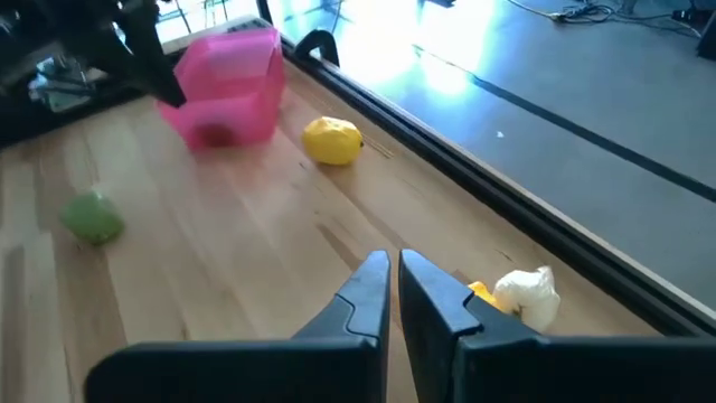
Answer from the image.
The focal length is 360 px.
1. pixel (661, 223) or pixel (406, 61) nearer to camera
pixel (661, 223)
2. pixel (301, 176) or pixel (69, 354) nearer to camera
pixel (69, 354)
3. pixel (363, 62) or pixel (544, 317) nearer to camera
pixel (544, 317)
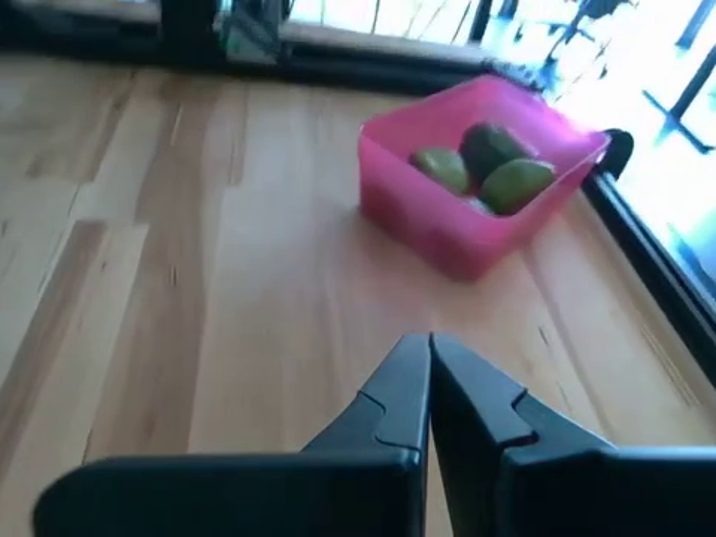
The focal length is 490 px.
4. pixel (604, 434) or pixel (685, 172) nearer to camera
pixel (604, 434)
5. pixel (123, 384) or pixel (112, 54) nearer to camera
pixel (123, 384)
6. pixel (697, 311) or pixel (211, 45) nearer to camera
pixel (697, 311)
